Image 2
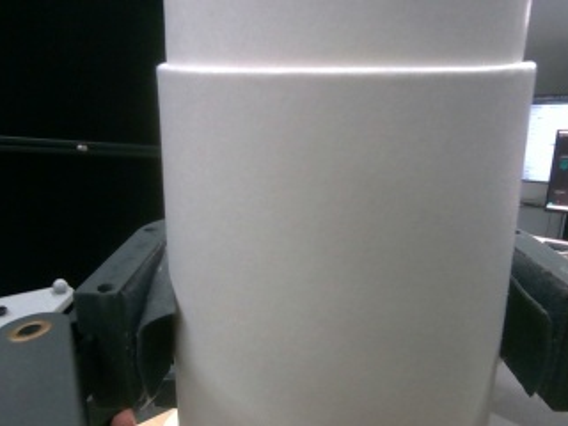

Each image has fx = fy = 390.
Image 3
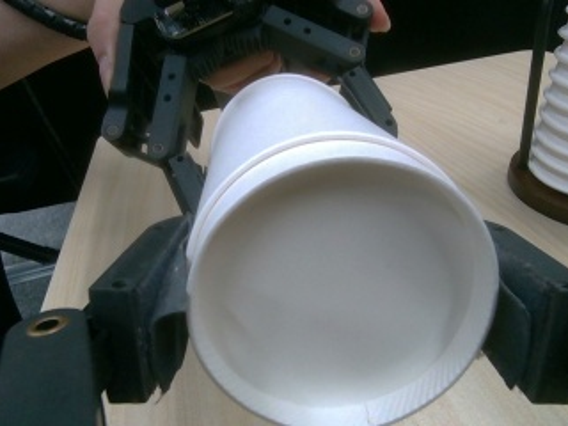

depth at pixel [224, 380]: 7.2cm
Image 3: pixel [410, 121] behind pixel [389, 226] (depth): 30.1cm
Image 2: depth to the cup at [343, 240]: 5.3cm
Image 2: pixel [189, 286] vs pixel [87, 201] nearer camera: pixel [189, 286]
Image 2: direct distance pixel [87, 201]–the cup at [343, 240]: 121.1cm
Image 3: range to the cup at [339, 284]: 7.1cm
